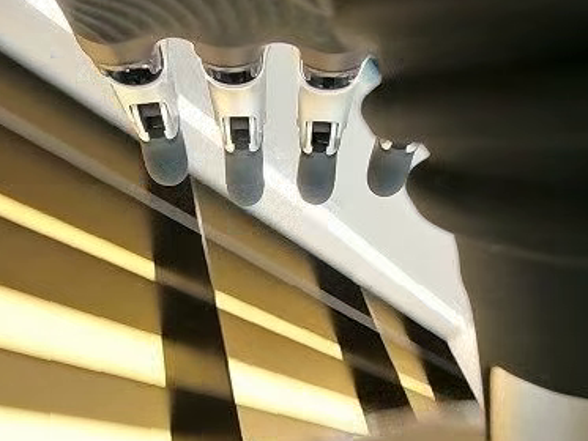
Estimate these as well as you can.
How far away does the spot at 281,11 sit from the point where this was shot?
3.6in
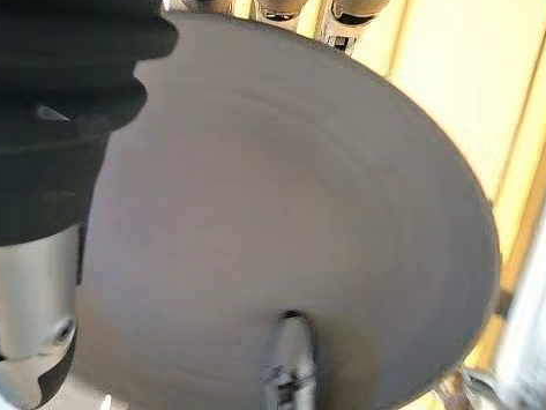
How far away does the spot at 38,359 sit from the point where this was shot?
3.2in
